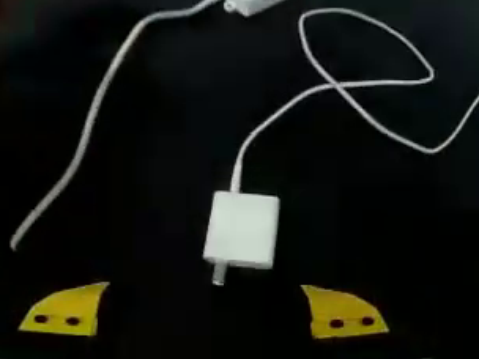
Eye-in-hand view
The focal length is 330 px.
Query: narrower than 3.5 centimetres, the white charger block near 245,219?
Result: no
